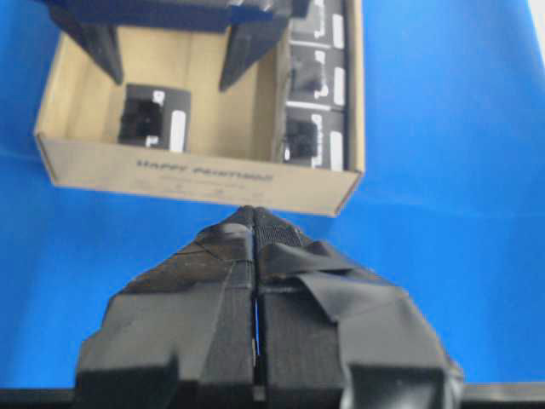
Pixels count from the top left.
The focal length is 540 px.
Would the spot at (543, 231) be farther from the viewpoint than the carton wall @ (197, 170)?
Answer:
Yes
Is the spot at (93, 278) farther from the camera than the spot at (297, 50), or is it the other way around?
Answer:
The spot at (297, 50)
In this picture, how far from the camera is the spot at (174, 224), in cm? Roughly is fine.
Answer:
42 centimetres
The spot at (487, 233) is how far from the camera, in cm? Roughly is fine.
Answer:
47 centimetres
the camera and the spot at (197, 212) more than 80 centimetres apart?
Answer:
No
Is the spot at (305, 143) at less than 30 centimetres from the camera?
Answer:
No
